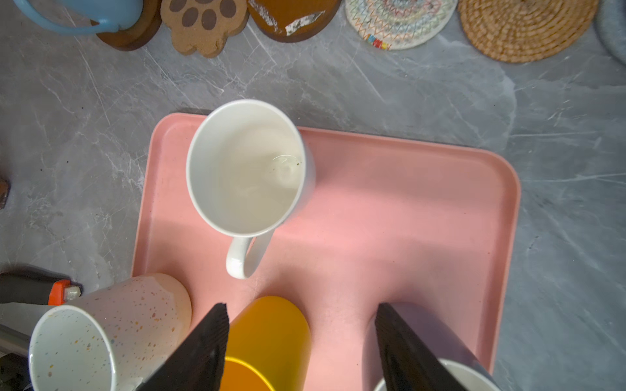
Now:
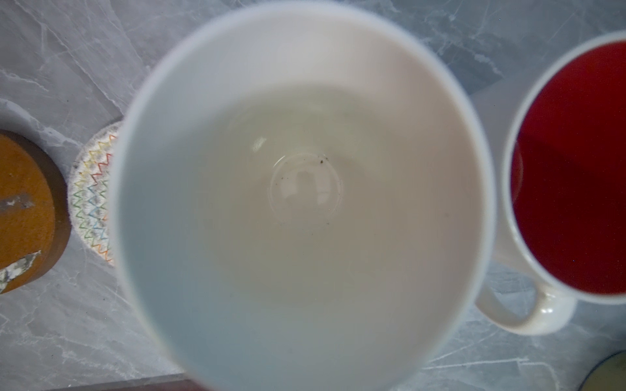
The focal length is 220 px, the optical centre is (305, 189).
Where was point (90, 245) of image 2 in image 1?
[352, 18]
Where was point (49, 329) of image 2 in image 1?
[299, 76]
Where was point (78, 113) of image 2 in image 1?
out of view
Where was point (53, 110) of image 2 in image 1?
out of view
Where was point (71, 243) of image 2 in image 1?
[334, 20]
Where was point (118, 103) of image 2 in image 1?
out of view
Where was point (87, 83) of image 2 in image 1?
out of view
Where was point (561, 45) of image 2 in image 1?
out of view
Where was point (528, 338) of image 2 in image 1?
out of view
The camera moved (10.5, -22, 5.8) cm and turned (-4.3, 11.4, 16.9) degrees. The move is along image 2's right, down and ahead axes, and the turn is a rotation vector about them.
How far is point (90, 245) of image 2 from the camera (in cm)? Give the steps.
In image 1: (352, 18)
Lens distortion: small, but non-square pixels can throw off triangulation
Depth ≈ 15.6 cm
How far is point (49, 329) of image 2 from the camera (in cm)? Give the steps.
In image 1: (299, 76)
Lens distortion: small, but non-square pixels can throw off triangulation
Depth ≈ 16.6 cm
